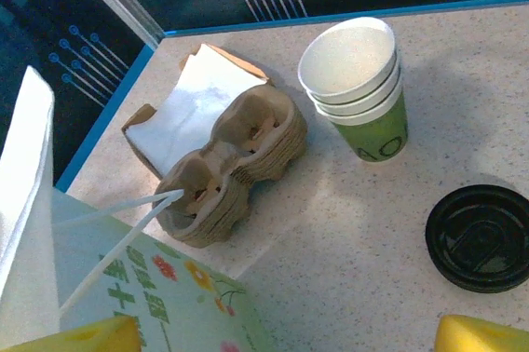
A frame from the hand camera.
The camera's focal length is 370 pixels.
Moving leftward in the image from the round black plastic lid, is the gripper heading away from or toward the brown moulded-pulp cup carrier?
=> toward
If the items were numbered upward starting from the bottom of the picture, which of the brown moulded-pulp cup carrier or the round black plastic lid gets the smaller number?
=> the round black plastic lid
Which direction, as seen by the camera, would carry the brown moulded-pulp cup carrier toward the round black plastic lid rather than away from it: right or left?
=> right
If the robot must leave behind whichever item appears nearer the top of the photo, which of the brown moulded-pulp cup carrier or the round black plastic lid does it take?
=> the round black plastic lid
